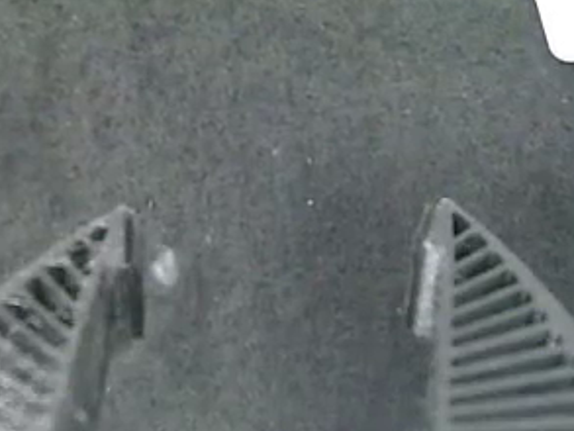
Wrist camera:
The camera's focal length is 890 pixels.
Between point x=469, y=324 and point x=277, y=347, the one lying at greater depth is point x=277, y=347.
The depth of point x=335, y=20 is 179 millimetres.
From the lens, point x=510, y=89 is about 175 millimetres away.
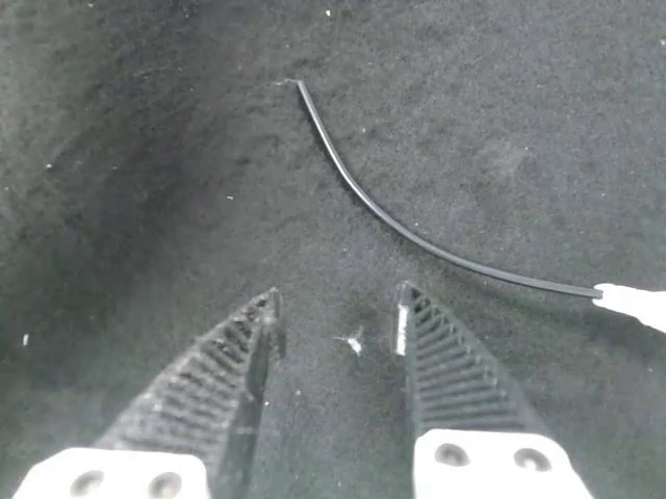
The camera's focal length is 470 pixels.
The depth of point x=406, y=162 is 165 millimetres.
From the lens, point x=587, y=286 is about 164 millimetres away.
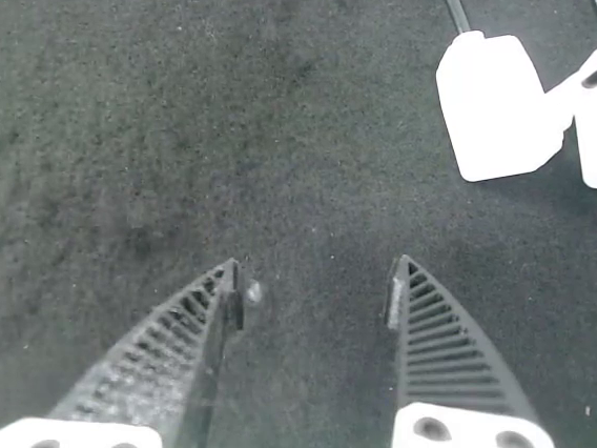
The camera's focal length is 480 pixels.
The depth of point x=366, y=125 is 184 millimetres.
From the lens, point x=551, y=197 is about 172 millimetres away.
